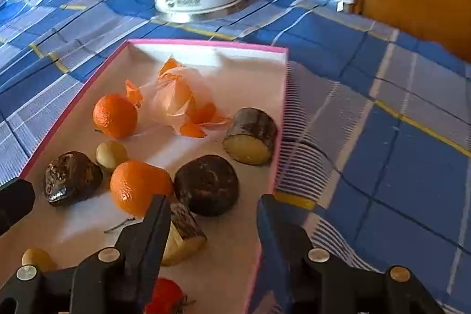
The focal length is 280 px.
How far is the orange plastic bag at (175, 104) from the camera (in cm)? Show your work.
Actual span: about 5.6 cm
Endpoints: (157, 75), (196, 137)
Apparent span = sqrt((196 - 157)^2 + (137 - 75)^2) = 73 px
Depth = focal length * actual span / apparent span = 280 * 5.6 / 73 = 21.5 cm
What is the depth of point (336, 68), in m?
0.285
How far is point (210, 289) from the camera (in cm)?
15.0
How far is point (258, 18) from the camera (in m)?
0.387
